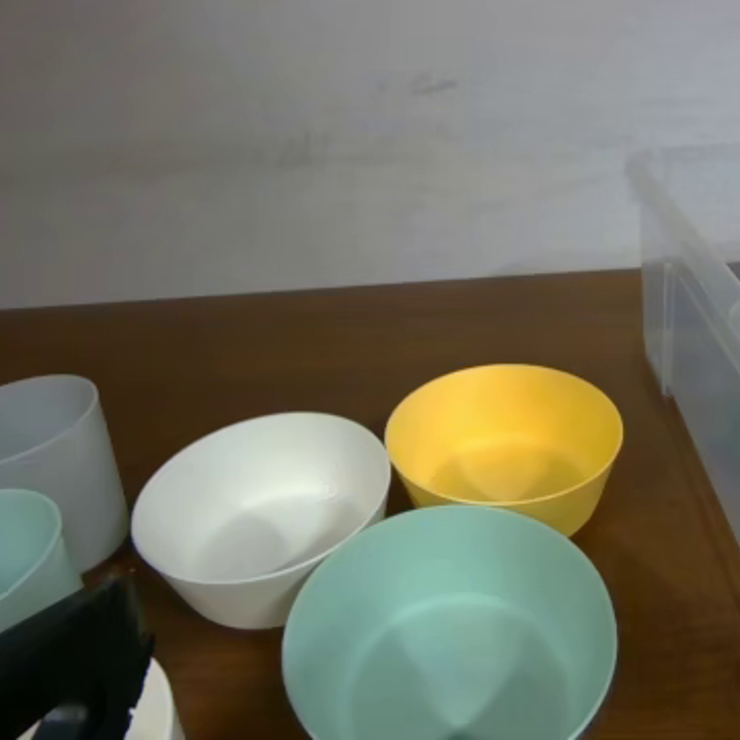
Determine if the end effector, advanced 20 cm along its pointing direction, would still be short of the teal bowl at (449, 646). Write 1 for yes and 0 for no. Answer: 0
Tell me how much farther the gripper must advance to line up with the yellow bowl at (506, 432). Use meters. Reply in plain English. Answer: Looking down the gripper's axis, the fingertips are behind the yellow bowl at (506, 432) by 0.270 m.
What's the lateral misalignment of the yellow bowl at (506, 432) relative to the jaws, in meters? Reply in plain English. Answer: The off-center distance of the yellow bowl at (506, 432) from the gripper centerline is 0.021 m right.
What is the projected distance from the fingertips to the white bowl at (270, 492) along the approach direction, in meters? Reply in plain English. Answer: Looking down the gripper's axis, the fingertips are behind the white bowl at (270, 492) by 0.228 m.
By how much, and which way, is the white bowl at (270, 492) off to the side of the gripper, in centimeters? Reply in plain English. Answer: Relative to the jaws, the side-to-side position of the white bowl at (270, 492) is 11.0 cm left.
